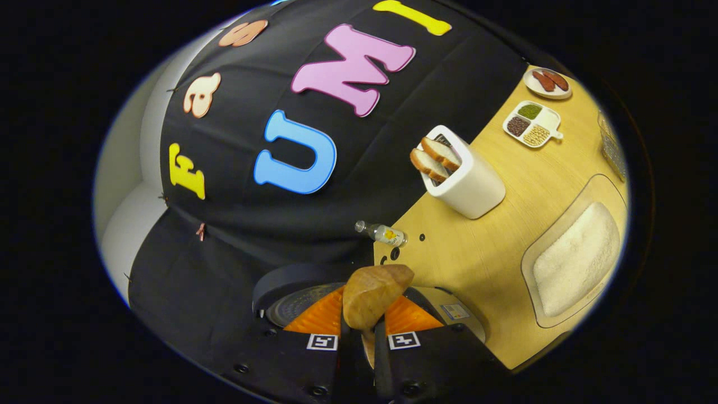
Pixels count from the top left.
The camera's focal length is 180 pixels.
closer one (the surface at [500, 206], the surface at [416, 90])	the surface at [500, 206]
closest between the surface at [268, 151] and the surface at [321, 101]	the surface at [321, 101]
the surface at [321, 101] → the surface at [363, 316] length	599 mm
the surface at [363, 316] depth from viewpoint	81 mm
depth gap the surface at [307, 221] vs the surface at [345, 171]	97 mm
